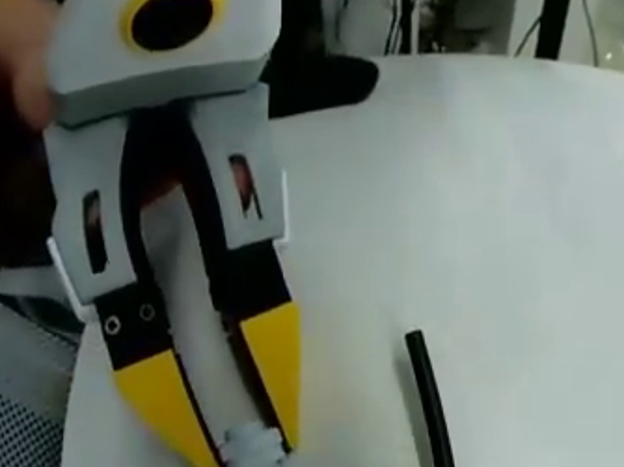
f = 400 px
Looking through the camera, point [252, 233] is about 14 cm away.
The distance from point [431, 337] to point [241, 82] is 12 cm.
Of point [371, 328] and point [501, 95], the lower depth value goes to point [371, 328].
